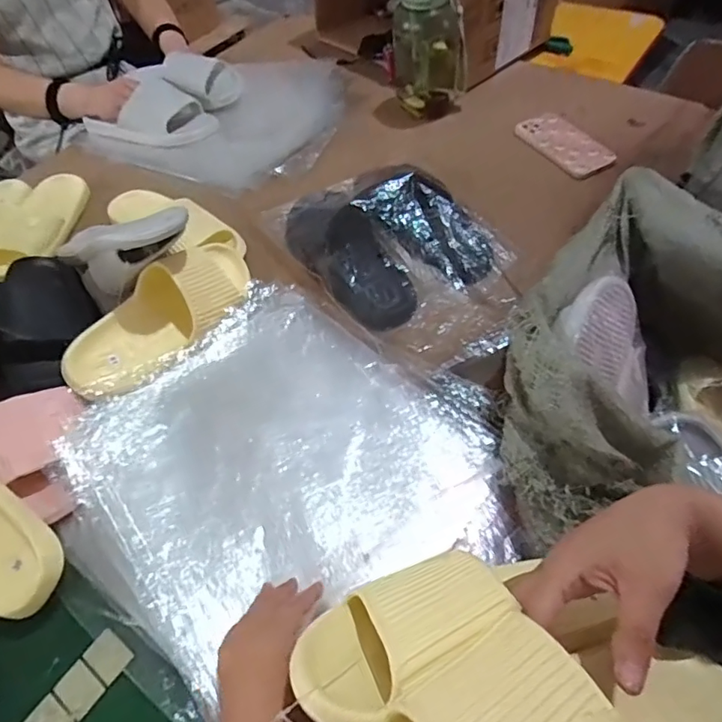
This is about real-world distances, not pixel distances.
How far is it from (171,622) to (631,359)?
0.507m

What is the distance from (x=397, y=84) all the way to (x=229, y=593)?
0.832 meters

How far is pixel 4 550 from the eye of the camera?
0.476m

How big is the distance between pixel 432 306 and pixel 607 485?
11.41 inches

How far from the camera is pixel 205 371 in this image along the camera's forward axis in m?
0.597

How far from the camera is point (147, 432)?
1.789 feet

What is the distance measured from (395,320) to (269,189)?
0.319 meters

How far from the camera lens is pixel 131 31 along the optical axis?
3.620 feet

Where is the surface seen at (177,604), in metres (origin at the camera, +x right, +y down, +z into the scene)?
(-0.157, 0.209, 0.445)

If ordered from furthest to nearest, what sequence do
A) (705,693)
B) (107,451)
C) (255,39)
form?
(255,39)
(107,451)
(705,693)

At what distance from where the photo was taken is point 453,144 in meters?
0.907

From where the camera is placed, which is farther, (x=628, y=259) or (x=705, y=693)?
(x=628, y=259)

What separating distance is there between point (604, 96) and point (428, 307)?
522 millimetres

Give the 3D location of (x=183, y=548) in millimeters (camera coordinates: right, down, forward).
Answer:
(-163, 172, 476)

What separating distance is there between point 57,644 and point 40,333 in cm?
31.4

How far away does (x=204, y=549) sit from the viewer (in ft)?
1.565

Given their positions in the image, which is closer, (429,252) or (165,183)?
(429,252)

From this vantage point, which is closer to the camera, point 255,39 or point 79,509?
point 79,509

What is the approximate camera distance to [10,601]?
462 mm

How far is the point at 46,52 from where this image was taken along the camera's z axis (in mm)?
1013

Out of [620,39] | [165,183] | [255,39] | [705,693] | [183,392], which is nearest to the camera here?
[705,693]

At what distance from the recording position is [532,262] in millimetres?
717

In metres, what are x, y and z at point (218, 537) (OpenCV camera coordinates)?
(-0.133, 0.164, 0.485)
